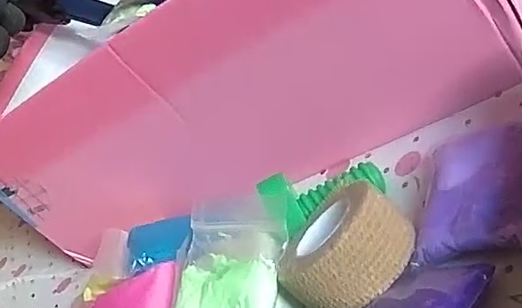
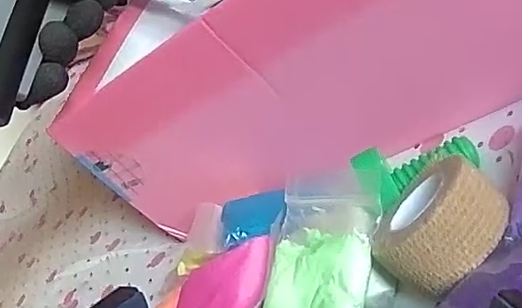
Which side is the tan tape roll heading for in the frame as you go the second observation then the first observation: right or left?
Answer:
left
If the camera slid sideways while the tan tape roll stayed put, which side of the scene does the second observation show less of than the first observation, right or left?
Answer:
right
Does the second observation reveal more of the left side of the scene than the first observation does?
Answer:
yes
